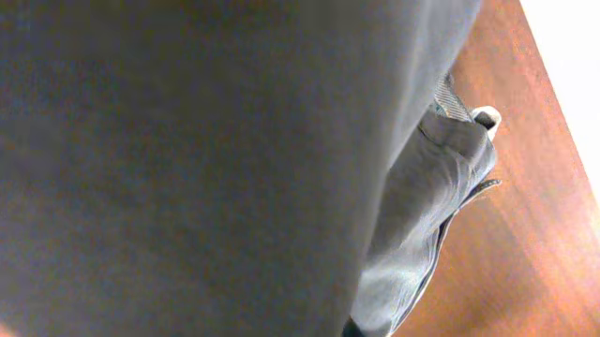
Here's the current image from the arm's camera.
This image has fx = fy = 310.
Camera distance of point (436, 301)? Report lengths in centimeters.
Approximately 38.1 cm.
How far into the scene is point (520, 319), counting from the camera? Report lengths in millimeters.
Somewhere near 464 mm.
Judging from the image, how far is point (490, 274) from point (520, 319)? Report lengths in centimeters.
roughly 13.2 cm
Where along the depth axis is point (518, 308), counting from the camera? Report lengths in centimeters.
That's 45.4 cm.
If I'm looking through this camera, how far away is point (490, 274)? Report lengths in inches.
The depth is 16.1 in.
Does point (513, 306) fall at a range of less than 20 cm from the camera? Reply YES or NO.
NO
